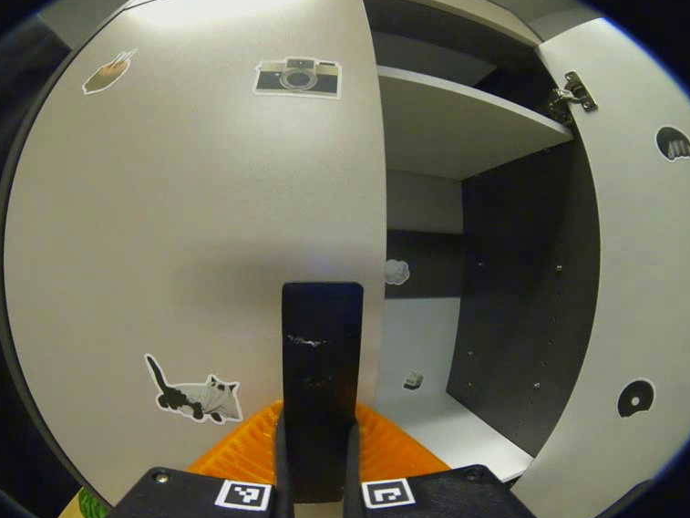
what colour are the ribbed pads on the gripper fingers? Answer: The ribbed pads are orange.
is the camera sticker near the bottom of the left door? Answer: No, the camera sticker is near the top of the left door.
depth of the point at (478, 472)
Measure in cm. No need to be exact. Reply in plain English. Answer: The camera is 6 centimeters from the point at (478, 472).
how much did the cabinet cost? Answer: I can't tell the cabinet's price from a photo.
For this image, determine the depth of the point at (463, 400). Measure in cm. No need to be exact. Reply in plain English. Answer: The depth is 42 centimeters.
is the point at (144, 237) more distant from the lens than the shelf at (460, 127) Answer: Nope
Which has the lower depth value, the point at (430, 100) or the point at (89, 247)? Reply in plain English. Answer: The point at (89, 247) is closest.
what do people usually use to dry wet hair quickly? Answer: A hair dryer
